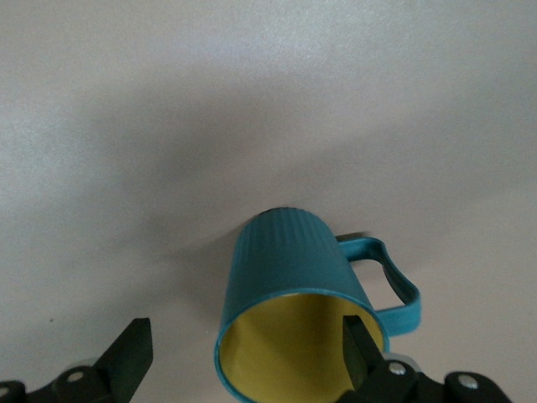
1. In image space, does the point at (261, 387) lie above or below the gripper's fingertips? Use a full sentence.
In the image, the point at (261, 387) is below the gripper's fingertips.
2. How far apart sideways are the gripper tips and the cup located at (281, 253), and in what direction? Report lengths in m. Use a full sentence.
Measured left/right from the fingertips, the cup located at (281, 253) sits 0.017 m to the right.
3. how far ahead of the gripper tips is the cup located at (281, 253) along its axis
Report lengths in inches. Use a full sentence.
The forward distance from the fingertips along the tool axis to the cup located at (281, 253) is 0.4 in.
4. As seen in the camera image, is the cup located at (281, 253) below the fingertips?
No.
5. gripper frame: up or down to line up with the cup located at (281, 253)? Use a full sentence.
In the gripper's own frame, the vertical direction toward the cup located at (281, 253) is up.
